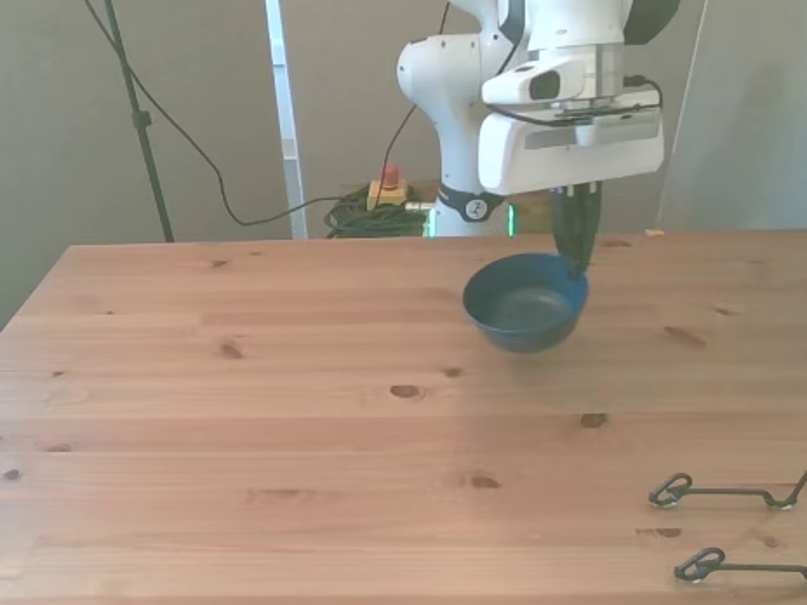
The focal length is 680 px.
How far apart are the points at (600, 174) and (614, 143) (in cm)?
3.3
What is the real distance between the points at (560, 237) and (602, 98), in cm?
14.2
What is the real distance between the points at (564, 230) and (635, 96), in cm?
15.0
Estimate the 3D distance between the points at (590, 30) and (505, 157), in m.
0.13
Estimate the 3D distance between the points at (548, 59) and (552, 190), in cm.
12.4
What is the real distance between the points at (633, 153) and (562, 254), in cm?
12.0
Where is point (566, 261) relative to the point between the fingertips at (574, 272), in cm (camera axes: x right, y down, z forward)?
-1.1, -1.0, -0.7
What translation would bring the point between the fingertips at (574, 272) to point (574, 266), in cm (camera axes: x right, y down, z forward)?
-0.5, -0.5, -1.6
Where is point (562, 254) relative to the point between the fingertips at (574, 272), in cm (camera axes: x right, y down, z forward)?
-1.4, -1.8, -0.5
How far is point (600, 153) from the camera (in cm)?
66.2
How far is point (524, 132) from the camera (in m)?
0.62
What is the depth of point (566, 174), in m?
0.65
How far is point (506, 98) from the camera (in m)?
0.61
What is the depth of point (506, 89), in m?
0.61
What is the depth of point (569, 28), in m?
0.60
